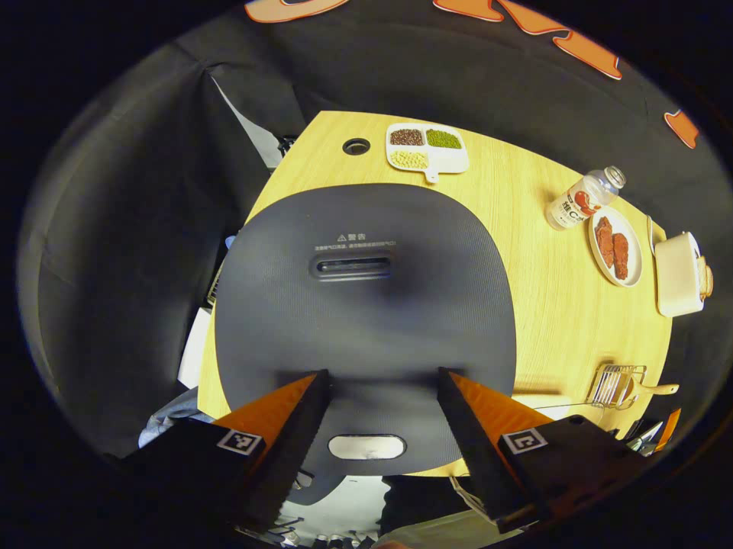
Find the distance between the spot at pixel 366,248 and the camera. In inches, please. 6.5 inches.
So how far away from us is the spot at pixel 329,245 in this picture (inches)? 6.6 inches.
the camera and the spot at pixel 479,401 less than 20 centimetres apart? yes
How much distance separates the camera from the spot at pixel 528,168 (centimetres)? The depth is 41.2 centimetres.
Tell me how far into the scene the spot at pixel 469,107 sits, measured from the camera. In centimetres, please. Roughly 40.4 centimetres from the viewpoint.
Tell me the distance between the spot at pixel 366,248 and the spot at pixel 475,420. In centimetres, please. I'd say 13.4 centimetres.
